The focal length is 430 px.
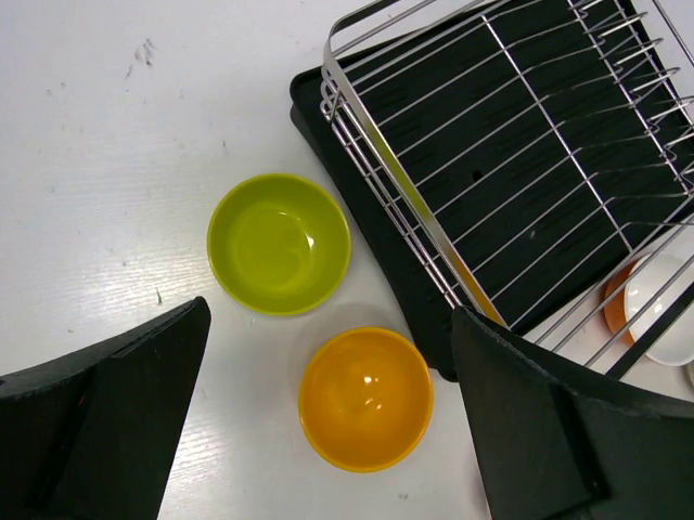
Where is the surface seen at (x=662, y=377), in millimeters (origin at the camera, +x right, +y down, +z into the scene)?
(367, 133, 486)

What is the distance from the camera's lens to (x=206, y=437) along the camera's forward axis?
347mm

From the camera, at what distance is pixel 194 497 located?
340 millimetres

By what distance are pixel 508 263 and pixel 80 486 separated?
37.7cm

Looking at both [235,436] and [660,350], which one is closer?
[235,436]

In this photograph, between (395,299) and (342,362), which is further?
(395,299)

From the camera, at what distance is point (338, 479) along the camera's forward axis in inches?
14.70

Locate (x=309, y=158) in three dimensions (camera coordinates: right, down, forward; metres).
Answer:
(-0.033, -0.098, 0.398)

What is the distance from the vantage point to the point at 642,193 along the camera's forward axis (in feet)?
1.420

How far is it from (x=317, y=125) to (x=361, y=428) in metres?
0.263

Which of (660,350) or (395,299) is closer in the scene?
(395,299)

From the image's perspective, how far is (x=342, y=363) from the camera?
36.0cm

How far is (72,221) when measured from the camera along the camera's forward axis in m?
0.338

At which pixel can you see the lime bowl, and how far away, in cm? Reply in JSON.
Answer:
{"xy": [279, 243], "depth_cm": 37.3}

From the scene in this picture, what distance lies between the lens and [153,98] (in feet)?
1.200

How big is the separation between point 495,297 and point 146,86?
360mm

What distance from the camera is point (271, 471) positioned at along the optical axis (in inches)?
14.11

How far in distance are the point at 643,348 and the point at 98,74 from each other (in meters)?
0.483
